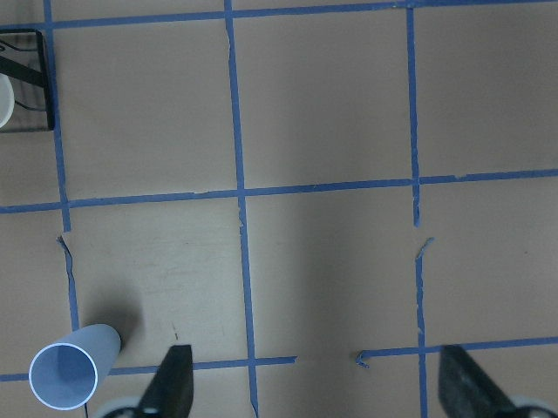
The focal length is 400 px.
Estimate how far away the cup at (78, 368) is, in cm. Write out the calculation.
True size ≈ 7.8 cm
Endpoints: (61, 338), (92, 393)
Size in pixels = √((92 − 61)² + (393 − 338)²) = 63 px
Depth = focal length × true size ÷ size in pixels = 400 × 7.8 ÷ 63 = 49.5 cm
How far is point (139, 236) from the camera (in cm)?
55.0
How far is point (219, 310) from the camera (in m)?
0.56
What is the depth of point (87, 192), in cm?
54.5
